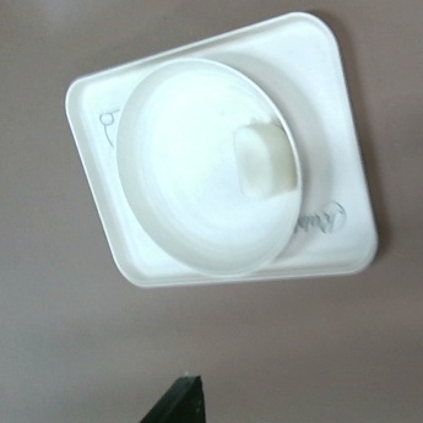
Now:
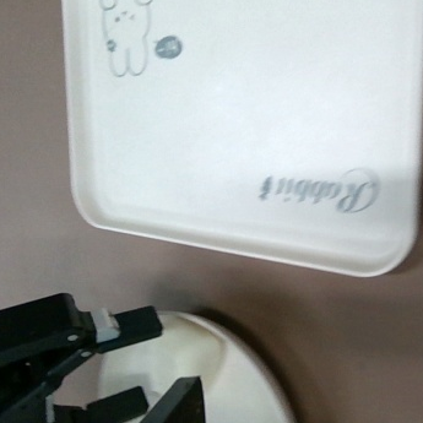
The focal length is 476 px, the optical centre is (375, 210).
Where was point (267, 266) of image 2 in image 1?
[282, 282]
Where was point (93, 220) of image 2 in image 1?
[138, 282]
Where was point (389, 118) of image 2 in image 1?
[340, 166]
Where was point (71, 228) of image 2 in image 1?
[118, 292]
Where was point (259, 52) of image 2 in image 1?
[238, 137]
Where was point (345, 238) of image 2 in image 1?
[331, 250]
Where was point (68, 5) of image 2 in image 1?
[75, 128]
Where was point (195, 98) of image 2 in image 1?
[197, 178]
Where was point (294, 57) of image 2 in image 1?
[265, 137]
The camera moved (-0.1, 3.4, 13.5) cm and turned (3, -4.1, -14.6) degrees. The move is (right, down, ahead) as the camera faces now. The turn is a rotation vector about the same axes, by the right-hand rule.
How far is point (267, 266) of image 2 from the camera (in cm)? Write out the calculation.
Same point in image 1: (282, 282)
Lens distortion: small
Corrected for the turn = (282, 282) rotated by (-3, 4.1, 14.6) degrees = (298, 285)
Parallax in x = 298 − 267 = 31 px
Pixels from centre = 298 − 375 = -77 px
Depth = (focal length × move right − pixels from centre × move ahead) / parallax = (476 × (-0.1) − (-77) × 13.5) / 31 = (-47.6 − (-1039.5)) / 31 = 991.9 / 31 = 32.0 cm
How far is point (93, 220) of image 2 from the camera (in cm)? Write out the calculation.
Same point in image 1: (138, 282)
Lens distortion: small
Corrected for the turn = (138, 282) rotated by (-3, 4.1, 14.6) degrees = (164, 248)
Parallax in x = 164 − 93 = 71 px
Pixels from centre = 164 − 375 = -211 px
Depth = (focal length × move right − pixels from centre × move ahead) / parallax = (476 × (-0.1) − (-211) × 13.5) / 71 = (-47.6 − (-2848.5)) / 71 = 2800.9 / 71 = 39.4 cm
